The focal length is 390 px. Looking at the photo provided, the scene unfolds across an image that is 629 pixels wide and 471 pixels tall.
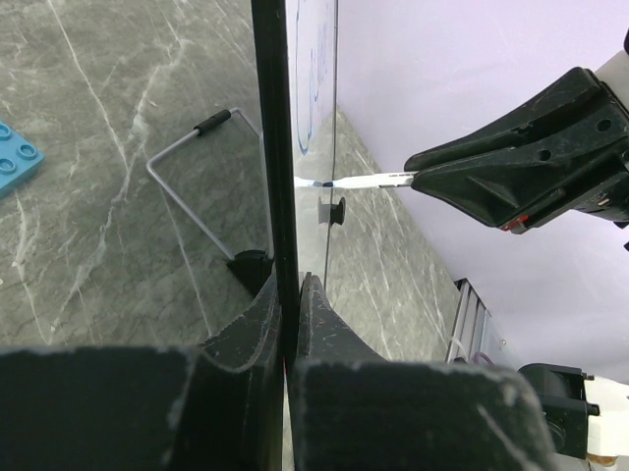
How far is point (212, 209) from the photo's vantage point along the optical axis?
0.34 m

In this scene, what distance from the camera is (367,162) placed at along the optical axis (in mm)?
608

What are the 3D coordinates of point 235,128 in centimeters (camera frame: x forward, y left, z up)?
(40.6, 8.2, 11.6)

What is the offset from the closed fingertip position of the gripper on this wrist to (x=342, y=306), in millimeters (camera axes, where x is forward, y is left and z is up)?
(266, -38, -56)

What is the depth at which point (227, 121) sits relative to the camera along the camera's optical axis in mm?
401

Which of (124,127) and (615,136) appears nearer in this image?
(615,136)

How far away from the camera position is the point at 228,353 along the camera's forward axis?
7.7 cm

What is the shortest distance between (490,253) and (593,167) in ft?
1.48

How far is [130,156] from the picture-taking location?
300mm

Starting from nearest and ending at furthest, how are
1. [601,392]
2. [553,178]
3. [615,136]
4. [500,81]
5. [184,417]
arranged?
[184,417] → [615,136] → [553,178] → [601,392] → [500,81]

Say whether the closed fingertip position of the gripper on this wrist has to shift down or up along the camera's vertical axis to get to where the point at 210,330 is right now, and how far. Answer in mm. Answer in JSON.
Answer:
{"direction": "down", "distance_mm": 52}

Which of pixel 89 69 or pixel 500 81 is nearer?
pixel 89 69

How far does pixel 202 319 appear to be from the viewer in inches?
11.40

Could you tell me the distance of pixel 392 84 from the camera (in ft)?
1.97

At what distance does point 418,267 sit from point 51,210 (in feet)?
1.58

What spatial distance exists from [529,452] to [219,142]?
383 mm

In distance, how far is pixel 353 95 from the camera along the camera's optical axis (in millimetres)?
634

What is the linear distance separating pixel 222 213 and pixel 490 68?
443mm

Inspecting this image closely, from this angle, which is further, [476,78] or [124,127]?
[476,78]

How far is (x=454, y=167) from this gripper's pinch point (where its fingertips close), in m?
0.15

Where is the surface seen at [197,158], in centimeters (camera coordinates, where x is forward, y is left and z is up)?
(34.9, 10.6, 7.2)

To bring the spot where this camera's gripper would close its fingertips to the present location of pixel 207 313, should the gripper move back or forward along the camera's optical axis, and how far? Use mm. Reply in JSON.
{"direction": "forward", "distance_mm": 145}

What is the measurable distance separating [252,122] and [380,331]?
0.28 m

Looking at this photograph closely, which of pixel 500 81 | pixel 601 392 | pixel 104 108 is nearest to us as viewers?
pixel 104 108

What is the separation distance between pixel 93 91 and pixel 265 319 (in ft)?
0.95

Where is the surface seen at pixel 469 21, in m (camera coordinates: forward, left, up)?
(0.526, -0.216, 0.300)

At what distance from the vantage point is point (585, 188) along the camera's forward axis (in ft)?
0.80
